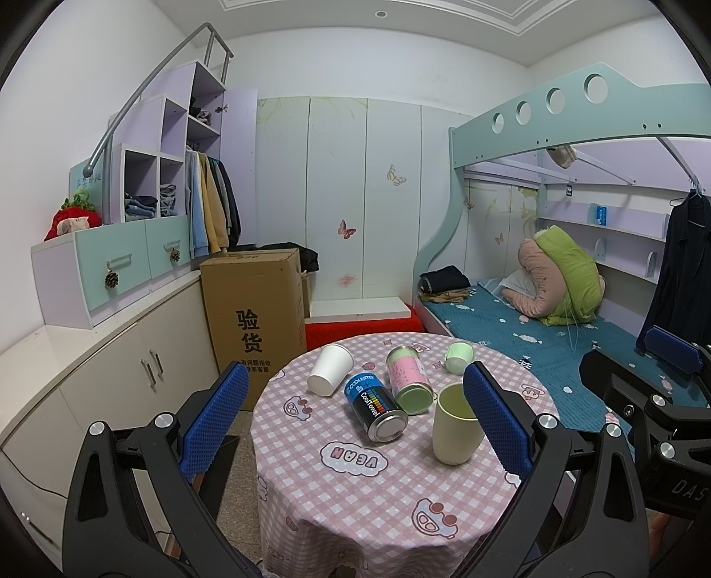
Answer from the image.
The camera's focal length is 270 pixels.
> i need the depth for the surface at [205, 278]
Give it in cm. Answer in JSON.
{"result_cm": 110.3}
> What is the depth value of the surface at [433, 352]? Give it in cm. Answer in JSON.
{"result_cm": 62.2}
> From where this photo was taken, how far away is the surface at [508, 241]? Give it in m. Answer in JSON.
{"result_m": 1.979}
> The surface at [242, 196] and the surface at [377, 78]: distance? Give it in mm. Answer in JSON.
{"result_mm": 1292}
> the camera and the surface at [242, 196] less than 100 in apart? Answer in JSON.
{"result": true}
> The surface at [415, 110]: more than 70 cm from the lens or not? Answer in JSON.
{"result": true}
